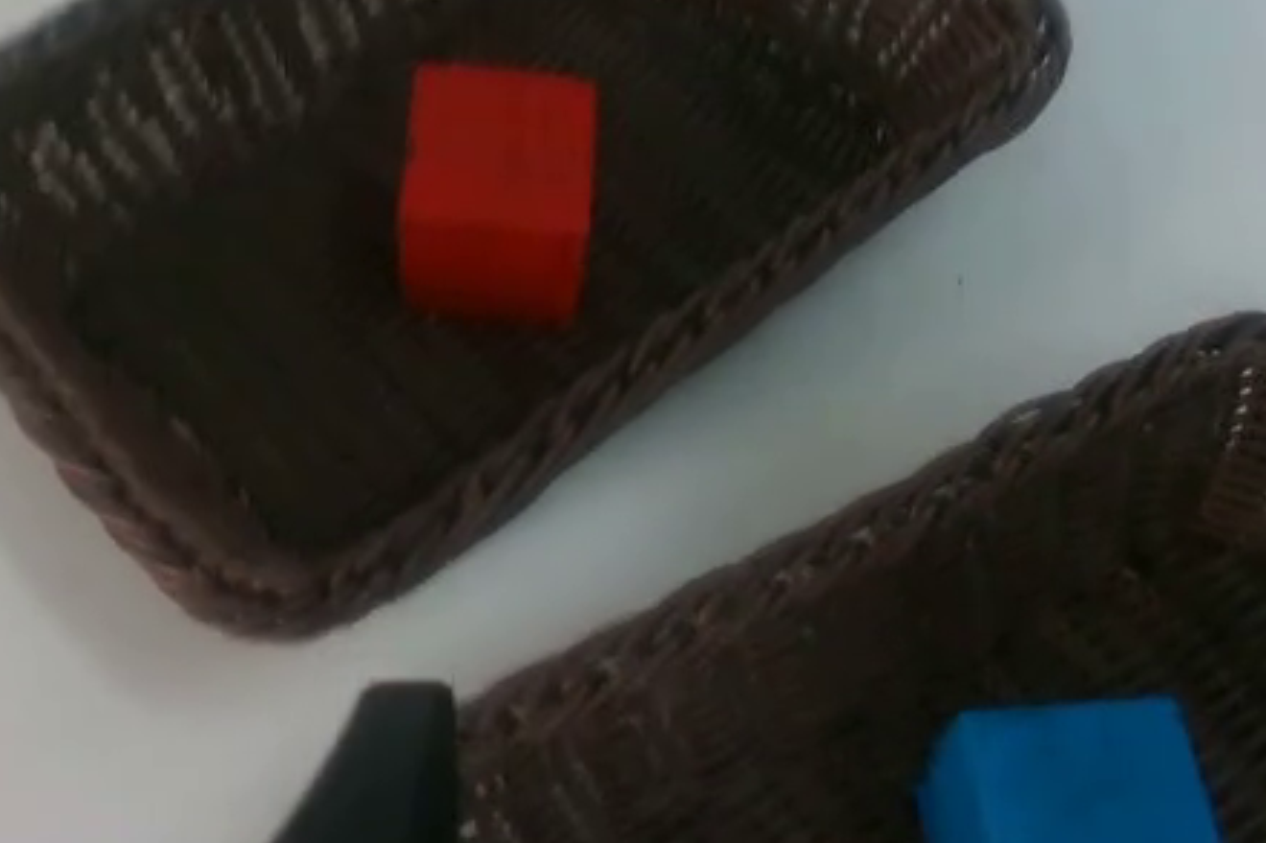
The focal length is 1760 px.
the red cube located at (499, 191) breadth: 4.9 centimetres.
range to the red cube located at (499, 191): 45.5 centimetres.
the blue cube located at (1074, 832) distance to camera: 37.4 centimetres.
